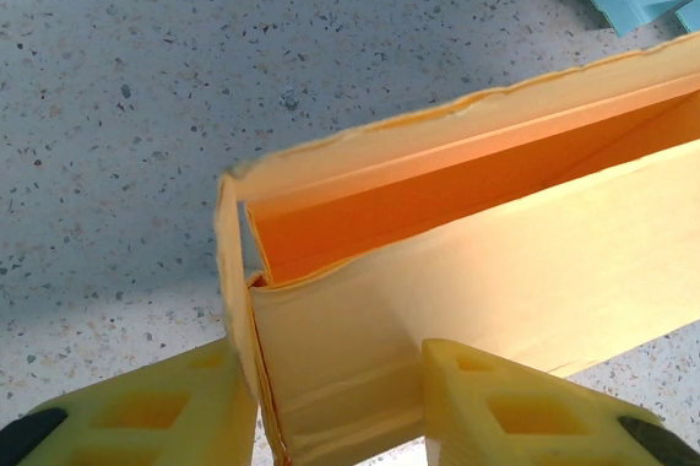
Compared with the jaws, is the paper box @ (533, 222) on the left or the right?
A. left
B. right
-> B.
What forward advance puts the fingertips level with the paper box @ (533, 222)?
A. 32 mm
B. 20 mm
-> B.
